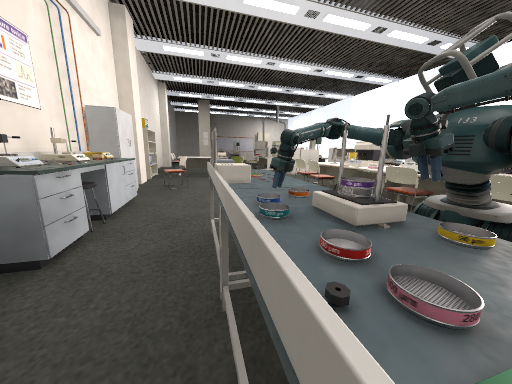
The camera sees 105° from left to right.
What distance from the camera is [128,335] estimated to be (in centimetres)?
105.9

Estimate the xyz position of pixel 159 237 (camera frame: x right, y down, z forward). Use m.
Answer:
(-1.089, 0.513, 2.239)

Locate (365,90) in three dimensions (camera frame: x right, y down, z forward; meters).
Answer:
(5.921, -5.489, 10.731)

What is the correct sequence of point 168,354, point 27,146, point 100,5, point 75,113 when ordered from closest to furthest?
1. point 168,354
2. point 27,146
3. point 75,113
4. point 100,5

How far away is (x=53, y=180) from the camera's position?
1.670 m

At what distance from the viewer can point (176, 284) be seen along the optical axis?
1467mm

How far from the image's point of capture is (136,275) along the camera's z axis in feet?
5.120

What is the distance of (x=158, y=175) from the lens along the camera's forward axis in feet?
24.423

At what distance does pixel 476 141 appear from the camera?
0.636 m

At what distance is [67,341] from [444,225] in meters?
1.711

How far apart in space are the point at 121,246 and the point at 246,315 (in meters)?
1.550

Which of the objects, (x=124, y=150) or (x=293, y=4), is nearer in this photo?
(x=124, y=150)

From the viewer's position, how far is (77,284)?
144.3 cm

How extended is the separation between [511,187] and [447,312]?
2.712 m

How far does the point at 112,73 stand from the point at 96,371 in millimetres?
5913

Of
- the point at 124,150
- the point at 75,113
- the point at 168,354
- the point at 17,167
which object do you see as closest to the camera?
the point at 168,354

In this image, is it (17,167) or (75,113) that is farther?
(75,113)

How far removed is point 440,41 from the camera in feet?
19.240

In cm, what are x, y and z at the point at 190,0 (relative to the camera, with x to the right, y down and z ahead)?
(-148.1, -433.1, 448.8)

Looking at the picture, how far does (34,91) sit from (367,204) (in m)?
3.760

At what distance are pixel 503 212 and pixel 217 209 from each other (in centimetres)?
305.8

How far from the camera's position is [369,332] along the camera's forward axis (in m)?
0.248

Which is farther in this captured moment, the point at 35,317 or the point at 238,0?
the point at 238,0
